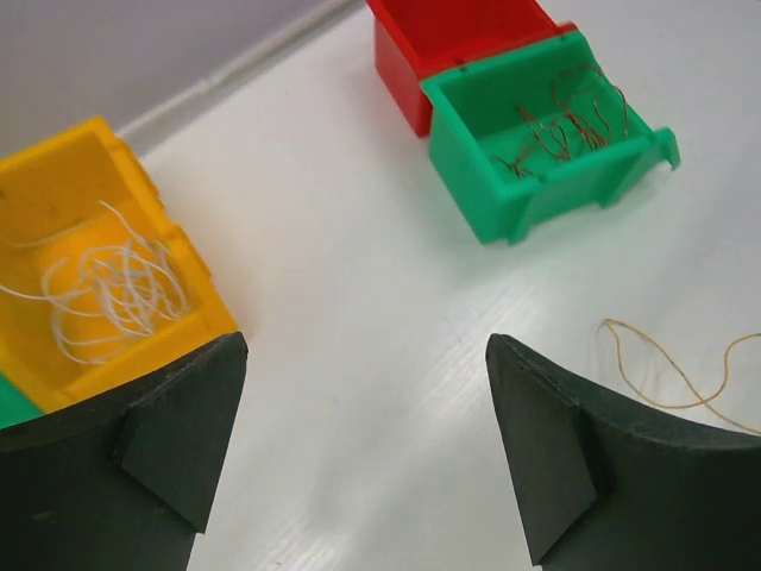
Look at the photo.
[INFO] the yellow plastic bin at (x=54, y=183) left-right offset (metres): left 0.233
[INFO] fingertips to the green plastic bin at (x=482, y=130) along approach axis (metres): 0.280
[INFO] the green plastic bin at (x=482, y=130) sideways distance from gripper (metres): right 0.092
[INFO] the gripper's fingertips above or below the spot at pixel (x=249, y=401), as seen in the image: above
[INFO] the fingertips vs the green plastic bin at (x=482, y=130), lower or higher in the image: lower
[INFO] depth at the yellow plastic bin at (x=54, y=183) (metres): 0.334
